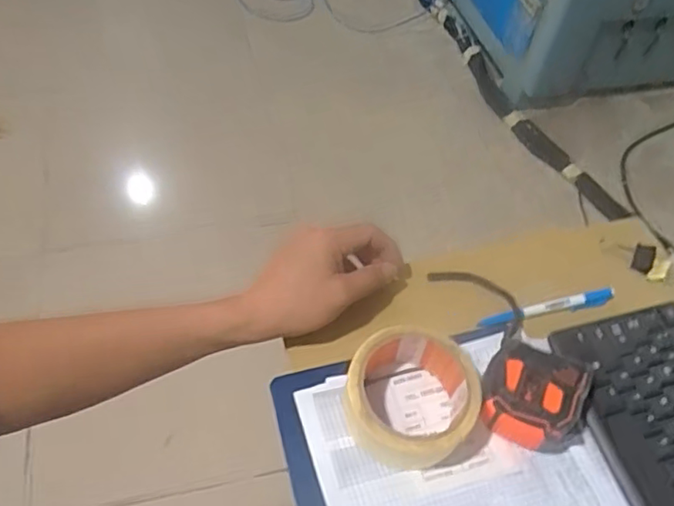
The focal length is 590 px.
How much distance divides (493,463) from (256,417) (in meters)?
1.121

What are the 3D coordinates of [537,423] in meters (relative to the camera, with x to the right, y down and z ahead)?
(0.149, 0.126, 0.435)

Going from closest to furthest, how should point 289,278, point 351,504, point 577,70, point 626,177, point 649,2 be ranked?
point 351,504 → point 289,278 → point 649,2 → point 577,70 → point 626,177

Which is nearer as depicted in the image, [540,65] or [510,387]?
[510,387]

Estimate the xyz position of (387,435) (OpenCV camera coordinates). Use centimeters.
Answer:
(3.6, 12.9, 41.5)

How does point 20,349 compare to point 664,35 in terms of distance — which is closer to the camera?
point 20,349

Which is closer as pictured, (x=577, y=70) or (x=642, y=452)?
(x=642, y=452)

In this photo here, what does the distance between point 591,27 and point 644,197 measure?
0.842m

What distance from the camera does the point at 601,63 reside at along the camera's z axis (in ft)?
7.363

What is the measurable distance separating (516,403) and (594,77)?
2.217 m

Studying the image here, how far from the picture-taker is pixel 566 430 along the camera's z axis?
0.436 metres

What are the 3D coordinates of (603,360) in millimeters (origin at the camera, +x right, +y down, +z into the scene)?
(225, 91, 495)

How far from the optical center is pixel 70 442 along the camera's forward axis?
1453mm

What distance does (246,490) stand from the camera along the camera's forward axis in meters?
1.496

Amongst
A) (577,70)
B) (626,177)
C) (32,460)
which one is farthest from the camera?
(626,177)

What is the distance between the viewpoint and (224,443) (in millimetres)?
1494

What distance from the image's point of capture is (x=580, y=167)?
2.171 m

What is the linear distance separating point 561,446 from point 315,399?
7.88 inches

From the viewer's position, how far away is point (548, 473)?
17.73 inches

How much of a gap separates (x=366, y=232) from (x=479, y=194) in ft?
7.109

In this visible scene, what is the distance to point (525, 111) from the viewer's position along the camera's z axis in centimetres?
240.6

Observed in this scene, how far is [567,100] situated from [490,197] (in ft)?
1.639

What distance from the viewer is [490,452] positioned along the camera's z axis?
1.504 feet
